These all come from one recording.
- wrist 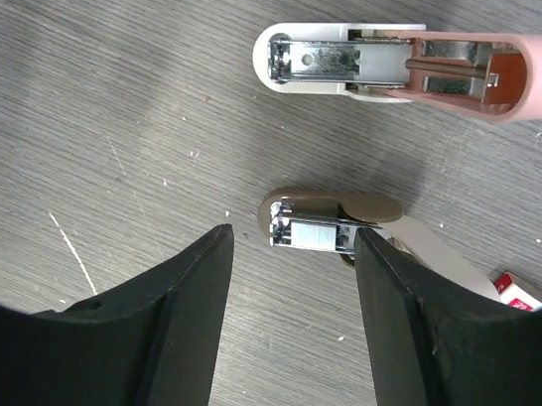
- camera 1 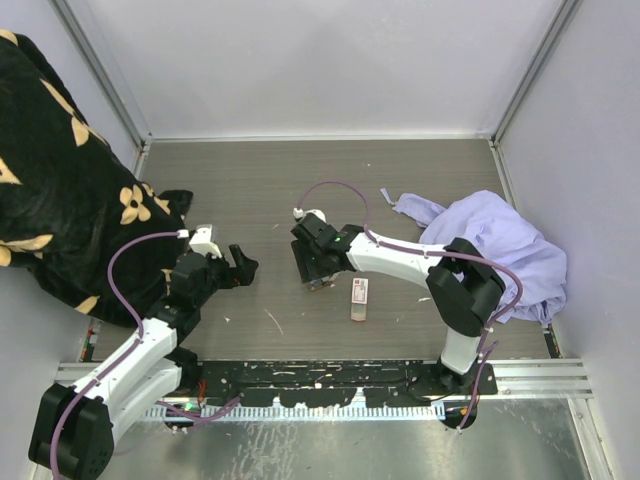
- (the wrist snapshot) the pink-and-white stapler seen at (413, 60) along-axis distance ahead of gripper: 1.6 inches
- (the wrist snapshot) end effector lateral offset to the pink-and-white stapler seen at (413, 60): Right: 1.7 inches
